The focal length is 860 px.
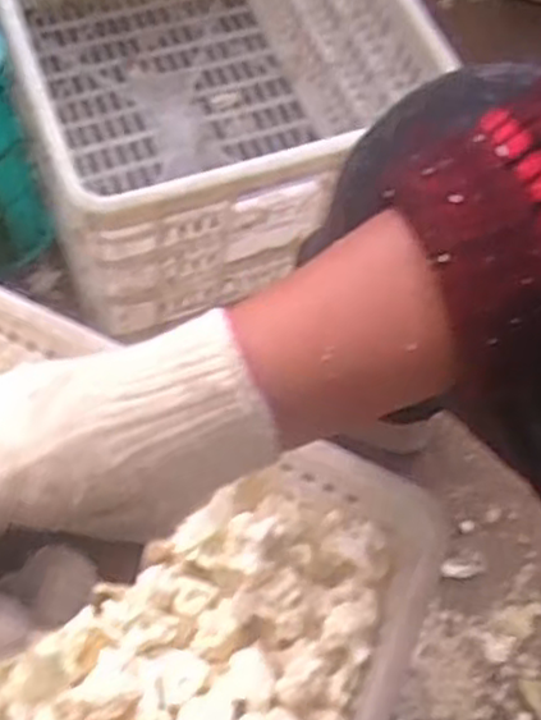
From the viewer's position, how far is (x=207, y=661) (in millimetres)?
551

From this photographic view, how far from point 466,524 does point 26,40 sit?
0.58 m

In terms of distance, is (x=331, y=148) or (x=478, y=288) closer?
(x=478, y=288)

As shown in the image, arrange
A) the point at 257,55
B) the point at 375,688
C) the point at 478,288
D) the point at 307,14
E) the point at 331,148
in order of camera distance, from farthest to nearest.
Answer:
the point at 257,55, the point at 307,14, the point at 331,148, the point at 375,688, the point at 478,288

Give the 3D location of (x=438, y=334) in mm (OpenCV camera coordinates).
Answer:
(57, -9, 297)

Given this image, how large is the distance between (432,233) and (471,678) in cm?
58.0

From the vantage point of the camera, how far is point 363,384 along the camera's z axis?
30.5 centimetres

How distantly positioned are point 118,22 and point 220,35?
0.431ft

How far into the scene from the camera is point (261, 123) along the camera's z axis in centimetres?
102.8

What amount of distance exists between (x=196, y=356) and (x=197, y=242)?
0.48 m

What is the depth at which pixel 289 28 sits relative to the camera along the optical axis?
1.01 meters

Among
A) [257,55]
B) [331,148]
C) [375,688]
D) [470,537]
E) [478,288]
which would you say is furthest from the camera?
[257,55]

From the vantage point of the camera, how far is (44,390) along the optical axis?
276mm

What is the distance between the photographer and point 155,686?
0.53 meters

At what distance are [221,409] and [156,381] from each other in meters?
0.02

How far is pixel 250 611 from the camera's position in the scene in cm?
56.9

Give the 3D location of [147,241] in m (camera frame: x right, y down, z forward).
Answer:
(-0.102, -0.099, 0.708)

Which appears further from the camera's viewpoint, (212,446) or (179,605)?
(179,605)

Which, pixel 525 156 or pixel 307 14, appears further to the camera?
pixel 307 14

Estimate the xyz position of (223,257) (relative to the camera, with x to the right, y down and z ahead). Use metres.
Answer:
(-0.044, -0.096, 0.796)

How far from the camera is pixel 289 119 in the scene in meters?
1.04

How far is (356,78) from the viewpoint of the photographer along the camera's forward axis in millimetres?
895

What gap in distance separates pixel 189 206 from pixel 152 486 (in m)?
0.42
